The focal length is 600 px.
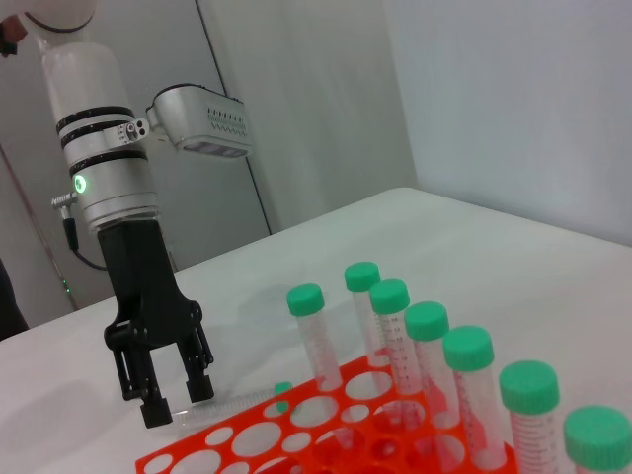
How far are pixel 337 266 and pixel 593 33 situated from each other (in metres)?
0.346

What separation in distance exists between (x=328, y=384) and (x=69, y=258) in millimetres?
1550

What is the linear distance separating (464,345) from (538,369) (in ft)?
0.112

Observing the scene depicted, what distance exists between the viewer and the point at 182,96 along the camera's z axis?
0.398m

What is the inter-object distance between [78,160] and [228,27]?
1286 mm

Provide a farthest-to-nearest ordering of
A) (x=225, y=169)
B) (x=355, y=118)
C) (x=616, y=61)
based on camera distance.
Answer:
1. (x=225, y=169)
2. (x=355, y=118)
3. (x=616, y=61)

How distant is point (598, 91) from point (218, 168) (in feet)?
4.681

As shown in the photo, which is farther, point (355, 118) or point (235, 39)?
point (235, 39)

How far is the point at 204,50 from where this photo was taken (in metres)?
1.739

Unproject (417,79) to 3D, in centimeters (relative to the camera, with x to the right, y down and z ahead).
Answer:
(12.1, -20.4, 76.6)

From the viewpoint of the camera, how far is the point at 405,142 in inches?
43.46

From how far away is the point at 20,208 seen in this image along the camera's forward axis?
1684 millimetres

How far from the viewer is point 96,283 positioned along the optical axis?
1.776 metres

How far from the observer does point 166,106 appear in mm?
399

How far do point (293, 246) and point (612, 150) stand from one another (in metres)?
0.395

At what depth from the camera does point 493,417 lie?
0.902 feet

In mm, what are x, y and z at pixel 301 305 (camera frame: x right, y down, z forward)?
(-12, 38, 341)

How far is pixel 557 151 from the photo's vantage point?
1.952 ft

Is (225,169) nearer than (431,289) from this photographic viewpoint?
No

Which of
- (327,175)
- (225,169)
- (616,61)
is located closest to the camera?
(616,61)

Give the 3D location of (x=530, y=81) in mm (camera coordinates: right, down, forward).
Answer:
(204, -155, 593)

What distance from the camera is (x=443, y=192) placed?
0.809 metres
